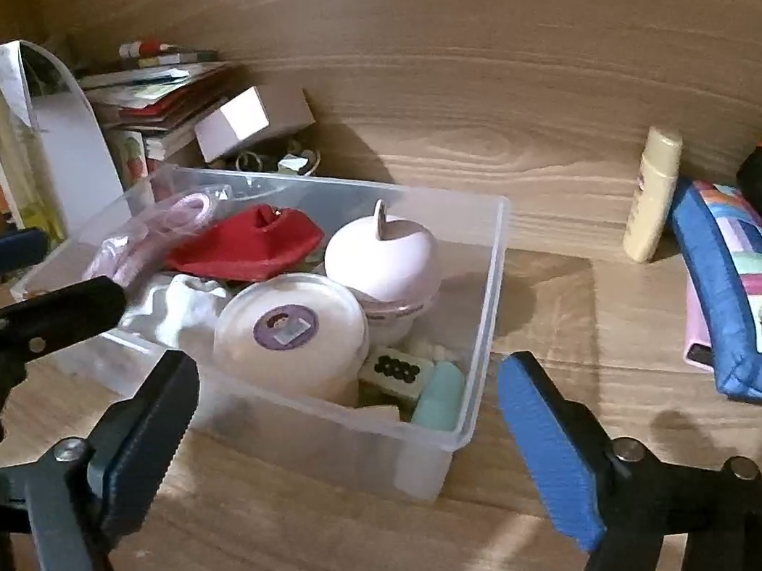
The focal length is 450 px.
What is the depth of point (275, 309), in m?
0.203
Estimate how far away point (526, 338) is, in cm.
25.4
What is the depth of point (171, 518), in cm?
17.8
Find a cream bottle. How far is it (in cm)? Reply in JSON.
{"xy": [655, 193], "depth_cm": 25.7}
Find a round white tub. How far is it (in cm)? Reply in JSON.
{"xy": [292, 334], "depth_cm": 19.0}
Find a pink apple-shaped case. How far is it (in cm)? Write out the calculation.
Location: (383, 254)
Edges: (351, 221), (419, 315)
Size in the image = √((419 − 351)² + (315 − 221)²) = 116 px
Actual size ≈ 6.2 cm
Depth = focal length × actual size ÷ size in the image = 450 × 6.2 ÷ 116 = 24.1 cm
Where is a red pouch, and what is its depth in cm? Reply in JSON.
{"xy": [252, 236], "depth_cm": 24.7}
